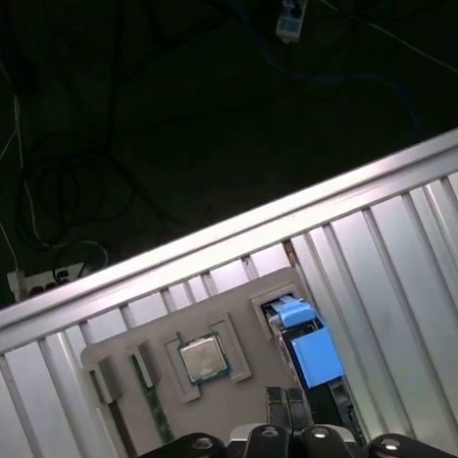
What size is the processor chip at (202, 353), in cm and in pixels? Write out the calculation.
Actual span: about 3.5 cm
Opposite edges: (197, 340), (211, 378)
Span in pixels = sqrt((211 - 197)^2 + (378 - 340)^2) = 40 px
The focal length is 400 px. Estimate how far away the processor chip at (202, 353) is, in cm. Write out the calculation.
Distance = focal length * actual span / span in pixels = 400 * 3.5 / 40 = 35.0 cm
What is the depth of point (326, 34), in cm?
120.9
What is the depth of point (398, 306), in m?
0.369
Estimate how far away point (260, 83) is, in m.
1.199
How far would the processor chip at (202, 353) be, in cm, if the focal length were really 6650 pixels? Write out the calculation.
Distance = focal length * actual span / span in pixels = 6650 * 3.5 / 40 = 581.9 cm
